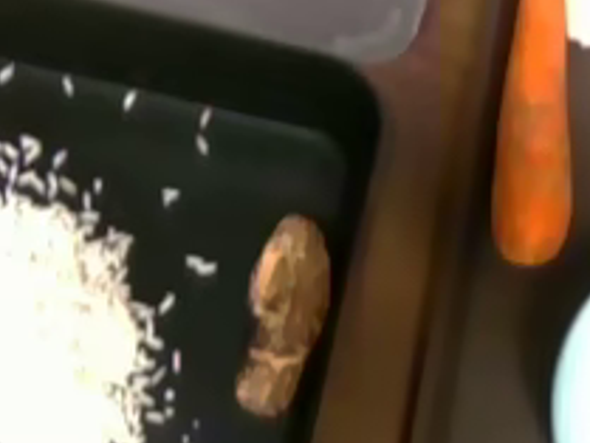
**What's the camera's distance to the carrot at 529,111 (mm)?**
327 millimeters

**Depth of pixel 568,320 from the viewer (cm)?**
32.5 centimeters

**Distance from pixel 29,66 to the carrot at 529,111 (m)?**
0.185 meters

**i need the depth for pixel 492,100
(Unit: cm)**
35.9 centimeters

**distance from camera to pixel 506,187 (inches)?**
12.6 inches

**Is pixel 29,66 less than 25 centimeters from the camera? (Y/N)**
N

